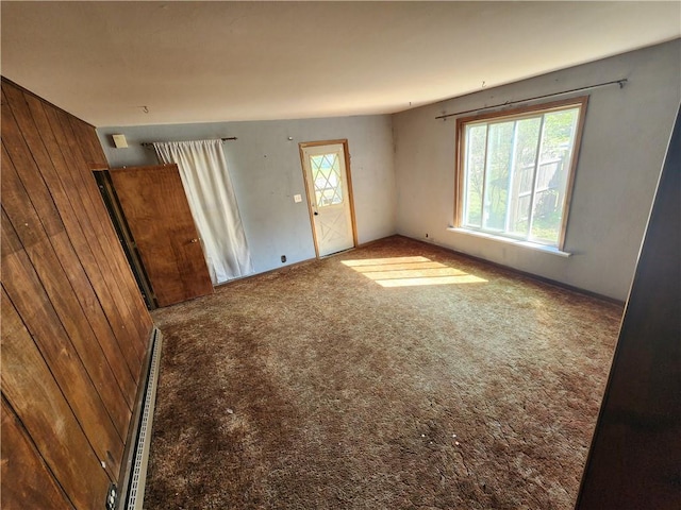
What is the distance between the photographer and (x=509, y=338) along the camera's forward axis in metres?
2.49

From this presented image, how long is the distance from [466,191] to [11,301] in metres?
4.49

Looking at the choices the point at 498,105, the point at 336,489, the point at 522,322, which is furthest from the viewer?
the point at 498,105

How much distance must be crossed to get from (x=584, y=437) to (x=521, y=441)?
1.17 ft

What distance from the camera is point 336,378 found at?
88.2 inches

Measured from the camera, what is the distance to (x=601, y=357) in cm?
218

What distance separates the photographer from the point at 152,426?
1.94 metres

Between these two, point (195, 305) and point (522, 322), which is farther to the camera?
point (195, 305)

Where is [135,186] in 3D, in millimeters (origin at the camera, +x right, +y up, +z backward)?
(-2390, 801, -3244)

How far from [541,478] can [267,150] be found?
4.35m

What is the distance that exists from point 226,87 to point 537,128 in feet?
10.5

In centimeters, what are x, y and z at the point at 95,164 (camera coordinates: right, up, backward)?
(-242, 90, -274)

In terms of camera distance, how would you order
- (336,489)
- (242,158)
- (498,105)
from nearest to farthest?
(336,489) < (498,105) < (242,158)

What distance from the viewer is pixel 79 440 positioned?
3.91 feet

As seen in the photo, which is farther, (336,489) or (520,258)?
(520,258)

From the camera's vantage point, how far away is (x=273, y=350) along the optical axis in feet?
8.75

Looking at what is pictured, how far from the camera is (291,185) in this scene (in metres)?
4.37

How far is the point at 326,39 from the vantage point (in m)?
1.34

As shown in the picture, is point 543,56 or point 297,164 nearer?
point 543,56

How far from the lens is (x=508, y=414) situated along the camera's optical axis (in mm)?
1809

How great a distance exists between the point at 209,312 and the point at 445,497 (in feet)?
9.87

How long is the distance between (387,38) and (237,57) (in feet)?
2.57

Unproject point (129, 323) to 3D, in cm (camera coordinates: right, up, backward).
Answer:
(-169, -55, -223)
